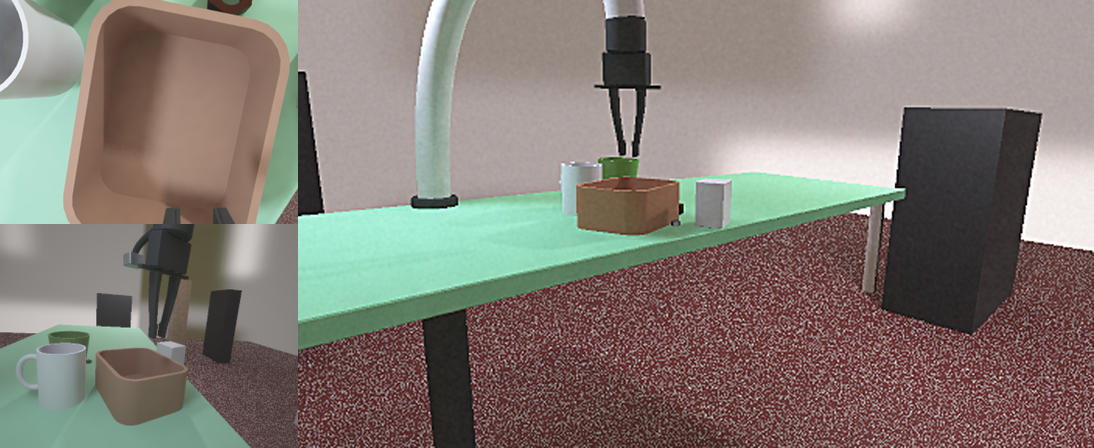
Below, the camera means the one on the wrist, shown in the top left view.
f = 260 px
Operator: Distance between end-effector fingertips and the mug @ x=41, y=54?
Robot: 145mm.
